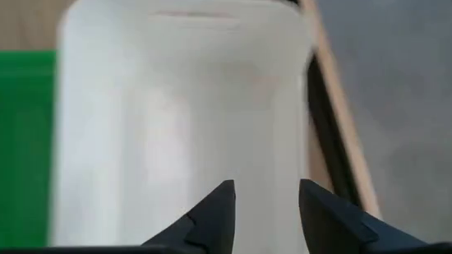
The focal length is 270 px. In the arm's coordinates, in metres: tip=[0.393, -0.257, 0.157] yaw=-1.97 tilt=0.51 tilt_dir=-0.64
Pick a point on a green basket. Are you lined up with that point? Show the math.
Green basket: pixel (14, 73)
Going straight down, the gripper lands at: (234, 186)
Gap right in the image ≈ -0.190 m
Gap up in the image ≈ 0.096 m
Image right, in the arm's axes = (cos(yaw), sin(yaw)) = (cos(-1.97), sin(-1.97)) = (-0.389, -0.921)
Image up, in the arm's axes = (-sin(yaw), cos(yaw)) = (0.921, -0.389)
Move = gap right × image right + gap up × image up = -0.190 × (-0.389, -0.921) + 0.096 × (0.921, -0.389) = (0.162, 0.138) m
New position = tip + move = (0.393, -0.257) + (0.162, 0.138) = (0.555, -0.119) m
Distance to move = √(0.162² + 0.138²) = 0.213 m
Lined up (within 0.02 m)? 0.213 ≥ 0.02, so no
